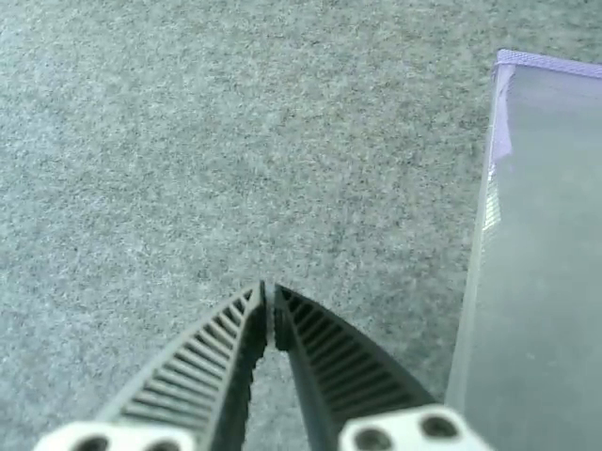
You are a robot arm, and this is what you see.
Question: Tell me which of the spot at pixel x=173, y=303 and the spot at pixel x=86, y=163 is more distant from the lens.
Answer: the spot at pixel x=86, y=163

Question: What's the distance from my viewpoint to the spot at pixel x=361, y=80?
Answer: about 0.255 meters

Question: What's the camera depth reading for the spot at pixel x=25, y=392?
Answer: about 0.212 meters

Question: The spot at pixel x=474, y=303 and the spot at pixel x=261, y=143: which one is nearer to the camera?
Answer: the spot at pixel x=474, y=303

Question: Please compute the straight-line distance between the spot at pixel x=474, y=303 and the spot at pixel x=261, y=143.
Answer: about 0.144 meters

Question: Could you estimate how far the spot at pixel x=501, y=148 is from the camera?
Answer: about 0.218 meters

